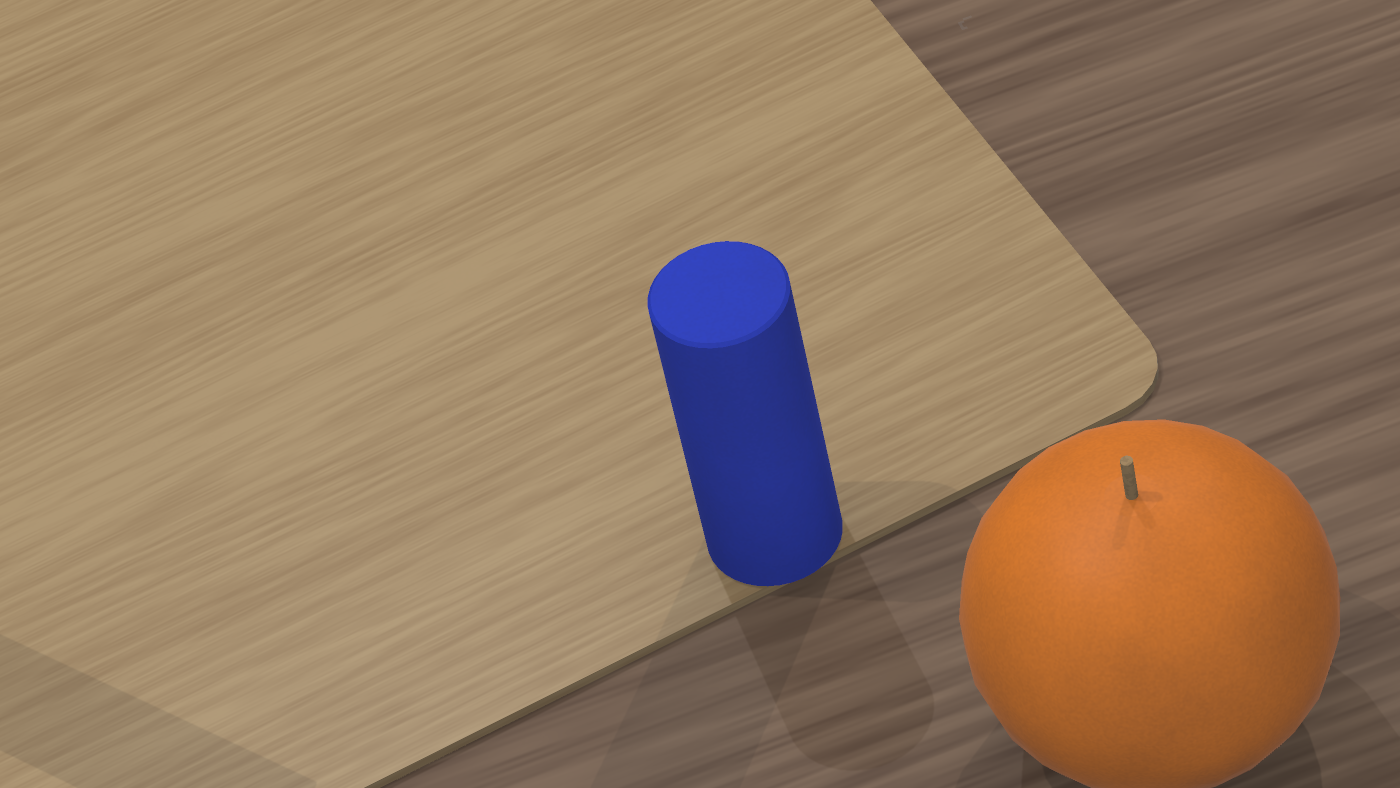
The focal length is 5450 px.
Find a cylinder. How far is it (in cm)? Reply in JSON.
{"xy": [746, 412], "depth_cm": 109.2}
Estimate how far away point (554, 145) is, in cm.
123.0
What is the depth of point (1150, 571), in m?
1.04
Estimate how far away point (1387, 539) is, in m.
1.12
